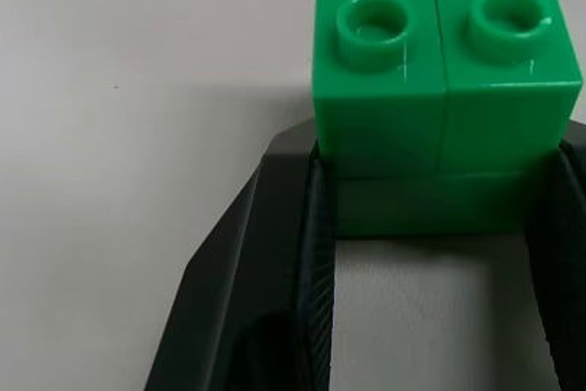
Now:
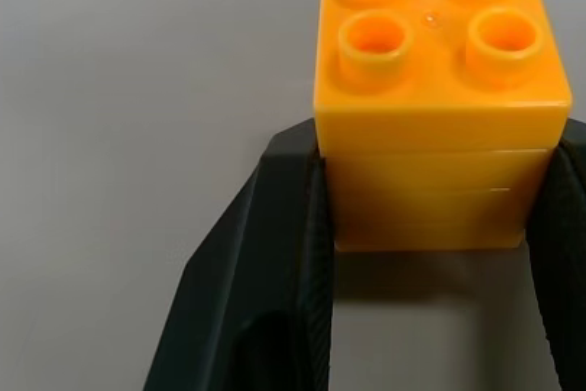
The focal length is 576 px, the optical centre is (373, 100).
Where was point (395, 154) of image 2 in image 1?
moved
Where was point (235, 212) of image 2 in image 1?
on the gripper
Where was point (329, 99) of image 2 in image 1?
moved
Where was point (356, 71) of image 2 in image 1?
moved
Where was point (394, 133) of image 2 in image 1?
moved
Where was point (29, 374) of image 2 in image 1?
out of view
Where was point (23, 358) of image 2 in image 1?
out of view
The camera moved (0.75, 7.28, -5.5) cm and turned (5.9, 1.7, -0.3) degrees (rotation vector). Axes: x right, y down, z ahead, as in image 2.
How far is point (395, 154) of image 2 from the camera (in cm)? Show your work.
Match in image 1: it moved, so can't triangulate
Depth: about 7.7 cm
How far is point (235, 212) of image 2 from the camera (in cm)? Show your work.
Match in image 1: it moves with the camera, so can't triangulate
Depth: about 7.4 cm
